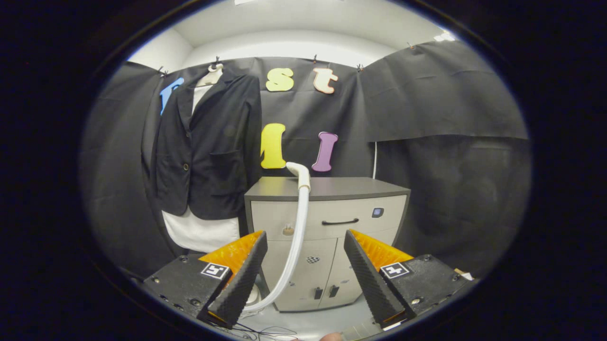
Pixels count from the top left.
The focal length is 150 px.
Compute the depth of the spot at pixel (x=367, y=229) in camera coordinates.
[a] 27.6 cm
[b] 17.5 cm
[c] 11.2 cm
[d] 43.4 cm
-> [d] 43.4 cm
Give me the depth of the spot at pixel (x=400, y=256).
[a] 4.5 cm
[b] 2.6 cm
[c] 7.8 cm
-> [c] 7.8 cm
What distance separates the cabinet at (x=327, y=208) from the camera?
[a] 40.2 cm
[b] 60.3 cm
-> [a] 40.2 cm
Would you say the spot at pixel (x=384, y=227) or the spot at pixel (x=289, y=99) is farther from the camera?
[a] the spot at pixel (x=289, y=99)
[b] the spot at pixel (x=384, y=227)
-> [a] the spot at pixel (x=289, y=99)
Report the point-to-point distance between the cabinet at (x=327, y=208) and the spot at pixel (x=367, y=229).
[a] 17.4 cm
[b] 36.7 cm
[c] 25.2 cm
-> [a] 17.4 cm
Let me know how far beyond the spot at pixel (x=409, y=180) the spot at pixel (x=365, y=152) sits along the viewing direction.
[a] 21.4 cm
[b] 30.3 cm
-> [b] 30.3 cm
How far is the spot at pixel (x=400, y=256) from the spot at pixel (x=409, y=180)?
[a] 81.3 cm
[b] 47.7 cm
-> [a] 81.3 cm
